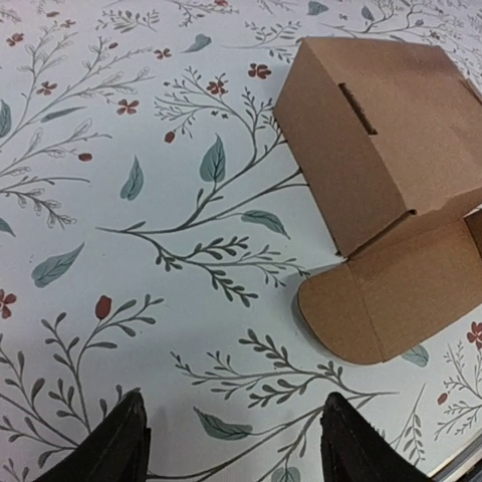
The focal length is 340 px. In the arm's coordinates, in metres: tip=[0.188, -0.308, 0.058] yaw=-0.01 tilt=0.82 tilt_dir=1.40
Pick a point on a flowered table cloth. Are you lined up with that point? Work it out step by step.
Flowered table cloth: at (122, 233)
Going straight down, the gripper lands at: (214, 395)
Gap right in the picture ≈ -0.049 m
Gap up in the picture ≈ 0.077 m
Picture right, in the arm's axes = (cos(yaw), sin(yaw)) = (cos(-0.01), sin(-0.01)) = (1.000, -0.010)
Picture up, in the arm's axes = (-sin(yaw), cos(yaw)) = (0.010, 1.000)
Move = gap right · picture right + gap up · picture up = -0.049 · (1.000, -0.010) + 0.077 · (0.010, 1.000) = (-0.048, 0.077) m
Target = tip + move = (0.188, -0.308) + (-0.048, 0.077) = (0.140, -0.231) m
Length of the move = √((-0.048)² + 0.077²) = 0.091 m
Lined up (within 0.02 m)? 0.091 ≥ 0.02, so no
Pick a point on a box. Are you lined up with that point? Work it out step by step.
Box: at (401, 150)
Going straight down, the gripper lands at: (214, 395)
Gap right in the picture ≈ 0.069 m
Gap up in the picture ≈ 0.096 m
Picture right, in the arm's axes = (cos(yaw), sin(yaw)) = (cos(-0.01), sin(-0.01)) = (1.000, -0.010)
Picture up, in the arm's axes = (-sin(yaw), cos(yaw)) = (0.010, 1.000)
Move = gap right · picture right + gap up · picture up = 0.069 · (1.000, -0.010) + 0.096 · (0.010, 1.000) = (0.070, 0.095) m
Target = tip + move = (0.188, -0.308) + (0.070, 0.095) = (0.258, -0.213) m
Length of the move = √(0.070² + 0.095²) = 0.118 m
Lined up (within 0.02 m)? 0.118 ≥ 0.02, so no
